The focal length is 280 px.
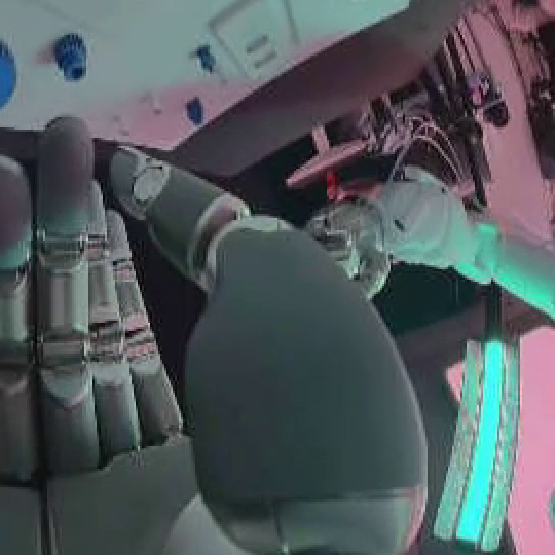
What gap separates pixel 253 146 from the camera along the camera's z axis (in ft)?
2.037

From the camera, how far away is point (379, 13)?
277 mm

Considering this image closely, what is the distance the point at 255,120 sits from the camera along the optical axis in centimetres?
46.3

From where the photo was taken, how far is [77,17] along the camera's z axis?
104 mm

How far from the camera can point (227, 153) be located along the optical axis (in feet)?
1.868

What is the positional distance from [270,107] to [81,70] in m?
0.356

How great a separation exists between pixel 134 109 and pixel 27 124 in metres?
0.113

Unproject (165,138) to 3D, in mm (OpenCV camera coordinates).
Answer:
(-150, -160, 347)

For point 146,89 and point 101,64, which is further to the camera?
point 146,89

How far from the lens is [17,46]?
0.289 ft

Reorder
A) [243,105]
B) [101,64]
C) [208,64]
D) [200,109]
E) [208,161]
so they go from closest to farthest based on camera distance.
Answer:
[101,64] < [208,64] < [200,109] < [243,105] < [208,161]

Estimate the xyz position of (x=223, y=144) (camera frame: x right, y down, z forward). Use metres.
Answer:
(-0.098, -0.208, 0.510)

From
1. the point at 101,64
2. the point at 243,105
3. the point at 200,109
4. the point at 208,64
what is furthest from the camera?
the point at 243,105

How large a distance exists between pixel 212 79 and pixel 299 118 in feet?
1.105

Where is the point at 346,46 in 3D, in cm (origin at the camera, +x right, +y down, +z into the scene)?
(10.9, -24.5, 33.3)

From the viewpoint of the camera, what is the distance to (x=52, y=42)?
0.106 metres

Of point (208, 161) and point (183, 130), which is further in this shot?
point (208, 161)

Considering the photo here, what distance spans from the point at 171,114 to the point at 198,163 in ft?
0.831

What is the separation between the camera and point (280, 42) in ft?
0.835

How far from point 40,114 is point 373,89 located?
0.640 metres

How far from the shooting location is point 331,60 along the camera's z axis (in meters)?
0.363

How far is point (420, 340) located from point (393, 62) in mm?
2290
